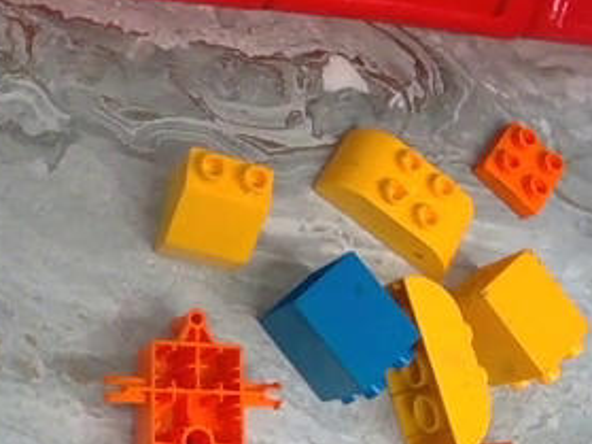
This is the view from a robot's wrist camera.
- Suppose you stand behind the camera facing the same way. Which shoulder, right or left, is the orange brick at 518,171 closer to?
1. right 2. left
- 1. right
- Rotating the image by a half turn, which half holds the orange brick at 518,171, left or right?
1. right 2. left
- 2. left
